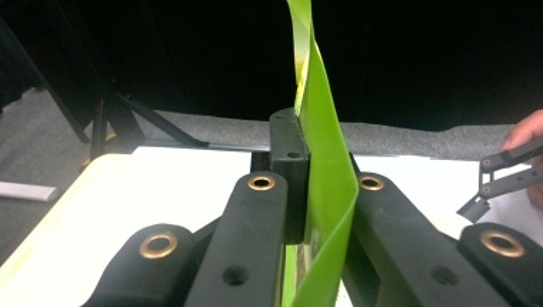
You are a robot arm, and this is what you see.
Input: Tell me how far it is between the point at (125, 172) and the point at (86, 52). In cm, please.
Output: 88cm.
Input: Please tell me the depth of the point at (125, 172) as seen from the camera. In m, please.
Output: 0.43m.
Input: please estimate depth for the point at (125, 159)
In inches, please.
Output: 18in.
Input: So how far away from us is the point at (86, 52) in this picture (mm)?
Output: 1091mm.
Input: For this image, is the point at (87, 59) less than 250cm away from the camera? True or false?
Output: True.
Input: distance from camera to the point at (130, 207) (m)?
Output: 0.38m.
